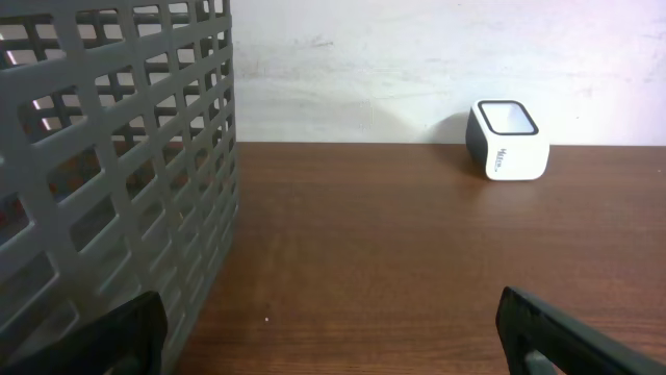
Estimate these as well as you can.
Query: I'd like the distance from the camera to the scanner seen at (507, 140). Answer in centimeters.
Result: 48.3 cm
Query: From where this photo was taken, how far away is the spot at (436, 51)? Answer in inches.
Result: 21.8 in
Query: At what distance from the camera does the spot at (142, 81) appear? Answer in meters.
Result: 0.165 m
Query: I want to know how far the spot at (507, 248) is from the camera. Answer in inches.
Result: 14.9 in
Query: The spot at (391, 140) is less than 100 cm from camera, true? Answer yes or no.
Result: yes
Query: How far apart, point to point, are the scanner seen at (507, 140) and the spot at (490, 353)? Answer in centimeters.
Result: 32.0 cm
